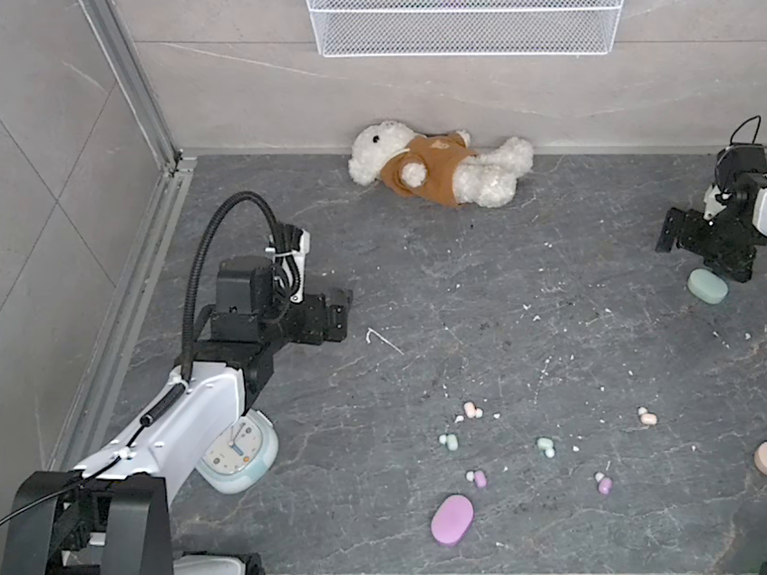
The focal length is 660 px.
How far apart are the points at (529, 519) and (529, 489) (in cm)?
3.6
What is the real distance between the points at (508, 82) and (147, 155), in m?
0.677
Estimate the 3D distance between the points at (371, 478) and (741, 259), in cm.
60.0
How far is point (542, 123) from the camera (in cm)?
122.0
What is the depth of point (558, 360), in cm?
96.8
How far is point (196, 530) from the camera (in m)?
0.820
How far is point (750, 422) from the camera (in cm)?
90.6
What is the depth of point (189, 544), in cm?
81.3
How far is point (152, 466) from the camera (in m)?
0.468
